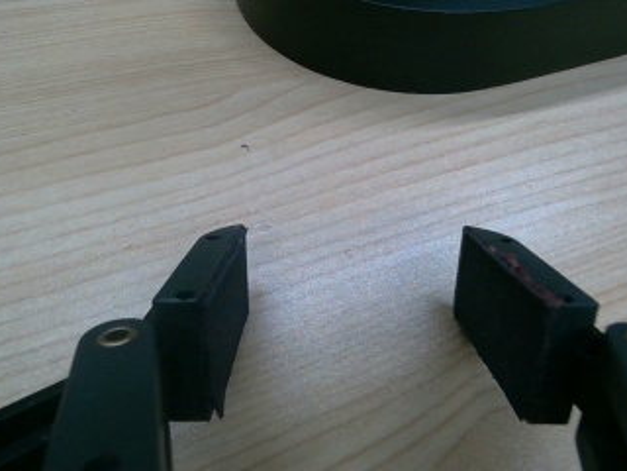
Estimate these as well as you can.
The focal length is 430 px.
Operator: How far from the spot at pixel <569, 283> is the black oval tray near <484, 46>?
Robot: 9.3 centimeters
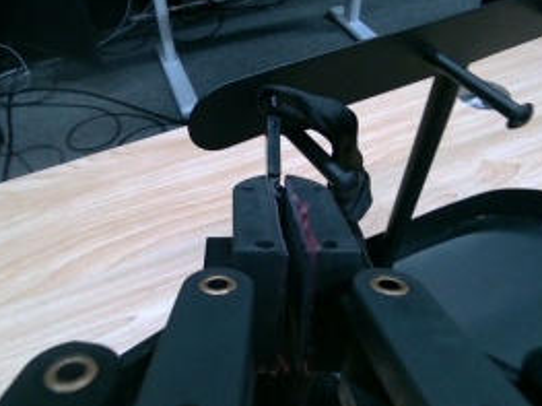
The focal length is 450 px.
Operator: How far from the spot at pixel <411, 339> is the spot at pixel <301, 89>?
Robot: 8.6 centimeters
